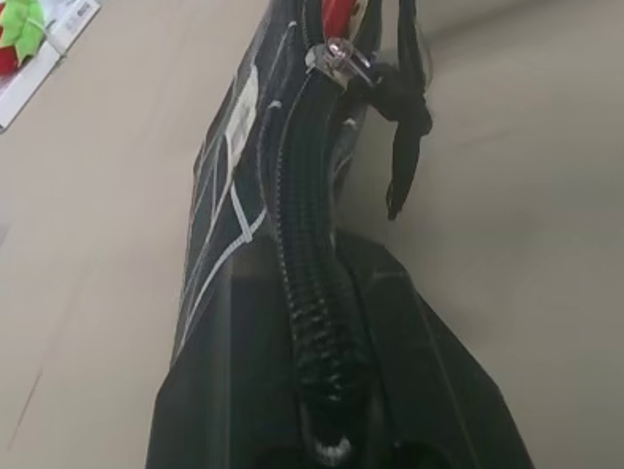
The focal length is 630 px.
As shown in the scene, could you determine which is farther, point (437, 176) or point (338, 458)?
point (437, 176)

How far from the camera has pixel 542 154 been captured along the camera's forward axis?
0.17 metres

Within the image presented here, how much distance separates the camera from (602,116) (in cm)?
16.5

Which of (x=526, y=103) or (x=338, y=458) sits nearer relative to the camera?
(x=338, y=458)

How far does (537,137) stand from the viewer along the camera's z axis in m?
0.17

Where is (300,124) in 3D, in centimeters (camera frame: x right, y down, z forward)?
(-0.2, -1.5, 8.5)

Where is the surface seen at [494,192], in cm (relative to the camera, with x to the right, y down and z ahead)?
(4.8, -1.1, 17.1)

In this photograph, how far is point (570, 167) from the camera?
0.16 meters

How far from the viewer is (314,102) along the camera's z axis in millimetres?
87

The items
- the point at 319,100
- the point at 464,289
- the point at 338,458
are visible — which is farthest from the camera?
the point at 464,289

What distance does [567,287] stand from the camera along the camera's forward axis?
0.466 feet

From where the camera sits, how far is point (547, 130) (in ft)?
0.57

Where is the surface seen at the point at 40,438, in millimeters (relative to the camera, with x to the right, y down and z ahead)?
(-114, 86, 251)

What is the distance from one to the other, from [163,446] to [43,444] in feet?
0.72

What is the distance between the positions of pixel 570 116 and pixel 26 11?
660 millimetres

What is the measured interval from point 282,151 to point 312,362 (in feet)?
0.10

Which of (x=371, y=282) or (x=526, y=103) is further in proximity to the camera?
(x=526, y=103)

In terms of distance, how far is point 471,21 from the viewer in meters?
0.22

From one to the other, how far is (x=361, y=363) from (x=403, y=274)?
0.01 metres

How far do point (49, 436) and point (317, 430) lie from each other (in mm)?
225

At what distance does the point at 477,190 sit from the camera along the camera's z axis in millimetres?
175

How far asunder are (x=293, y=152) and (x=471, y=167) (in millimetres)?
111

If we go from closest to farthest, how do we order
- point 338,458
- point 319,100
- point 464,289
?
1. point 338,458
2. point 319,100
3. point 464,289
